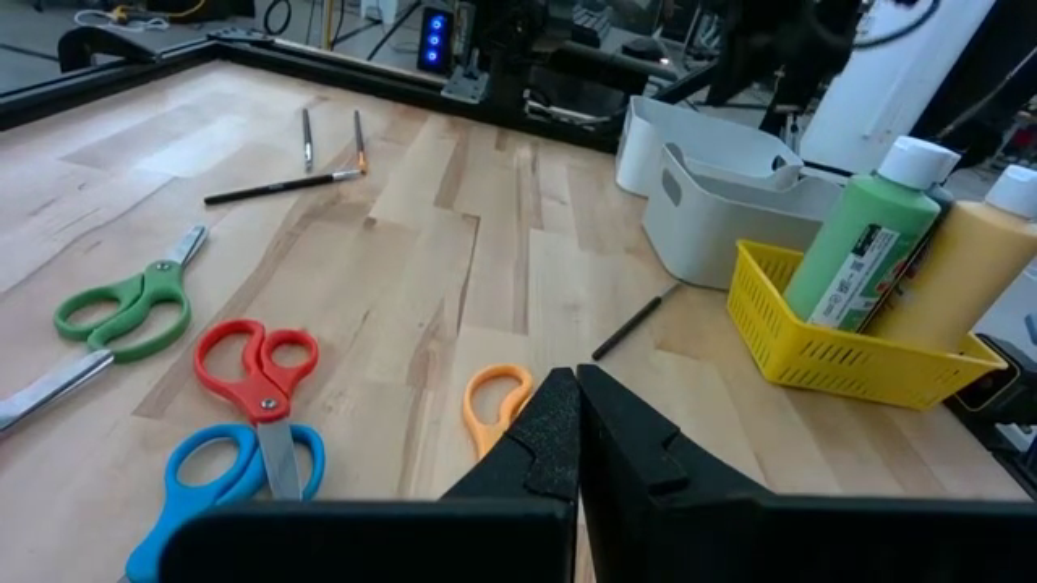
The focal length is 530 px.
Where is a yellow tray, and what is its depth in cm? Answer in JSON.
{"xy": [812, 357], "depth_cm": 32.9}
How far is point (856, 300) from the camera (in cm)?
31.4
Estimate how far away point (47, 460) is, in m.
0.199
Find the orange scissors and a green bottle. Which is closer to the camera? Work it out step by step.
Orange scissors: pixel (483, 431), depth ≈ 25.3 cm
Green bottle: pixel (883, 216), depth ≈ 28.8 cm
Comparison: 25.3 < 28.8
Closer: orange scissors
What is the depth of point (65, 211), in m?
0.330
